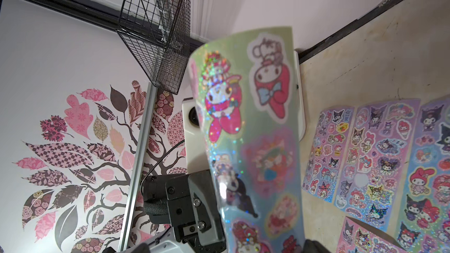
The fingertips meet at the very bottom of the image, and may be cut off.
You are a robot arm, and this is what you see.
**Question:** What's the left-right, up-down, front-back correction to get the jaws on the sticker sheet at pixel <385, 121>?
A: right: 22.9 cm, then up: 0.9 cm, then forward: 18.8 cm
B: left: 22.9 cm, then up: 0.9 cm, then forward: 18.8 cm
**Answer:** A: right: 22.9 cm, then up: 0.9 cm, then forward: 18.8 cm

